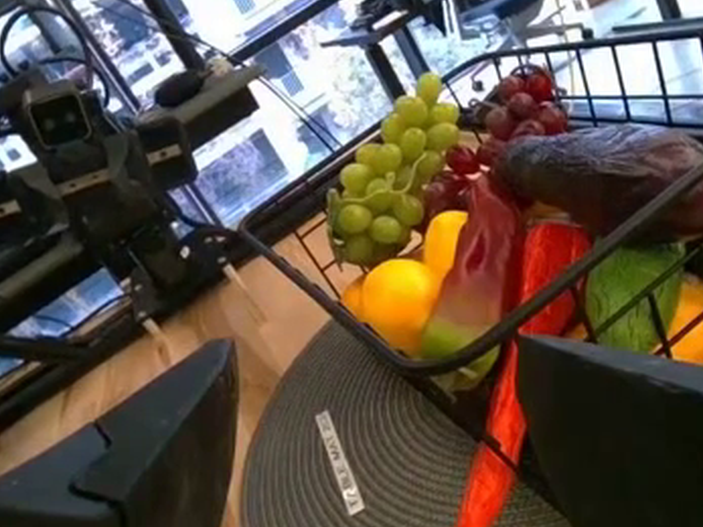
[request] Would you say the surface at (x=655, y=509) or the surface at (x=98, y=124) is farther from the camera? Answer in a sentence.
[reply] Of the pair the surface at (x=655, y=509) and the surface at (x=98, y=124), the one farther out is the surface at (x=98, y=124).
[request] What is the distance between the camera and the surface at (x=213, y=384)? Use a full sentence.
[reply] The camera's distance to the surface at (x=213, y=384) comes out to 3.4 inches.
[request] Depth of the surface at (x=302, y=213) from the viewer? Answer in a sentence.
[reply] Along the camera's viewing axis, the surface at (x=302, y=213) is 31.0 inches out.
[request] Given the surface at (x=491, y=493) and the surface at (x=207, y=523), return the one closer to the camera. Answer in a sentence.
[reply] Measured from the camera, the closer of the surface at (x=491, y=493) and the surface at (x=207, y=523) is the surface at (x=207, y=523).
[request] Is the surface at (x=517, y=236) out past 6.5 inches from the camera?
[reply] Yes.
